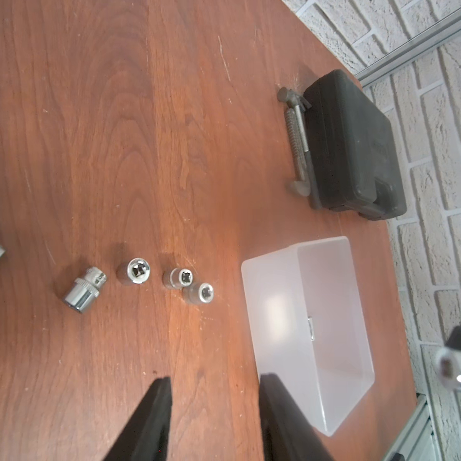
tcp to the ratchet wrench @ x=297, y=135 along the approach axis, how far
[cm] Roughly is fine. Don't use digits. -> thirty-four centimetres
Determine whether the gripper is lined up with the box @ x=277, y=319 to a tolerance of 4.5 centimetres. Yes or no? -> no
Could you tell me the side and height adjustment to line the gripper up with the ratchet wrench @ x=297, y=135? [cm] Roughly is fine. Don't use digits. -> twelve centimetres to the right / four centimetres up
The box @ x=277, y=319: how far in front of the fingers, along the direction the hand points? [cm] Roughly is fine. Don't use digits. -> eleven centimetres
